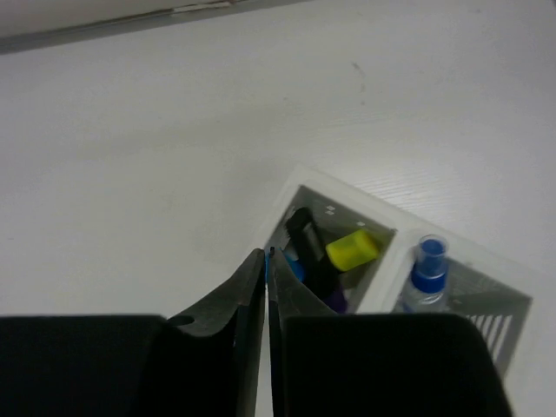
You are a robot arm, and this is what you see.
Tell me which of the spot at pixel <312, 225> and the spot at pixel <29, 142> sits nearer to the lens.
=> The spot at pixel <312, 225>.
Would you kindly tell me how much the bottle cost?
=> Sorry, I can't tell from the photo.
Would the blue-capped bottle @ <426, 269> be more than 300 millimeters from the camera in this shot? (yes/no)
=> No.
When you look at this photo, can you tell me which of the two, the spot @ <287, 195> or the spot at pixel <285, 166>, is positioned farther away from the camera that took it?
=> The spot at pixel <285, 166>.
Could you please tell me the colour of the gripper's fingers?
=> They are black.
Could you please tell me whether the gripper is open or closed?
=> The gripper looks closed, with its fingertips close together.
